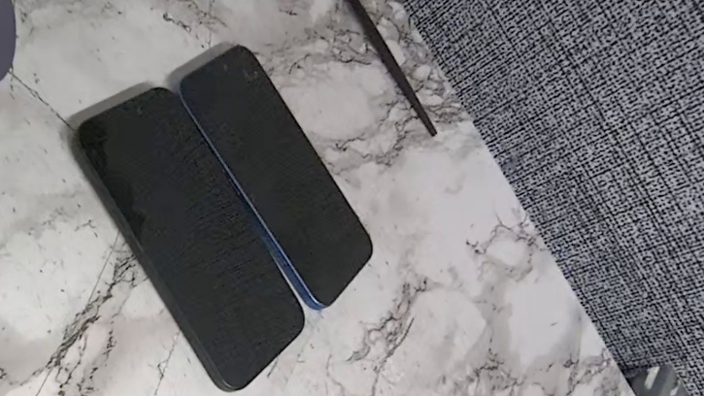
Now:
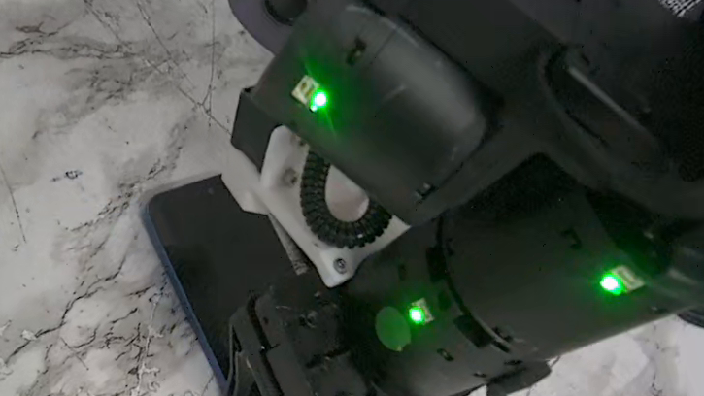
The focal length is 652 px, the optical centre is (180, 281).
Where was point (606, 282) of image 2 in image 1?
moved
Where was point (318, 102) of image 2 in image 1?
moved
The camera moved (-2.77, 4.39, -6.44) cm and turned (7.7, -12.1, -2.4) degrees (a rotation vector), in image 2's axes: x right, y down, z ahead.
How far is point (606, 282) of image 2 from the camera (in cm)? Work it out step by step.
Same point in image 1: it moved, so can't triangulate
Depth by eye ≈ 16.2 cm
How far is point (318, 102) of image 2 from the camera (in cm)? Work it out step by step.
Same point in image 1: it moved, so can't triangulate
Depth by eye ≈ 16.8 cm
